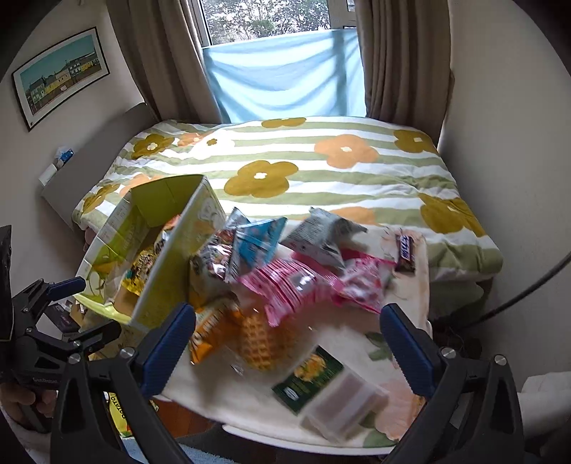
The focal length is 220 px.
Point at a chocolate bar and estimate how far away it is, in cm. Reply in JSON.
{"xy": [405, 250], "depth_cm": 34.9}
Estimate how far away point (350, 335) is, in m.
0.297
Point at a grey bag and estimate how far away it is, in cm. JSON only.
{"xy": [321, 235], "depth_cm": 33.9}
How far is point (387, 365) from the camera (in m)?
0.257
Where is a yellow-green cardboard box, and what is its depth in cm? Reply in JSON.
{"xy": [164, 275], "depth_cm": 27.9}
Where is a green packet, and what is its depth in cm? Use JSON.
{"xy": [308, 378], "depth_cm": 26.0}
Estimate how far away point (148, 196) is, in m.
0.447
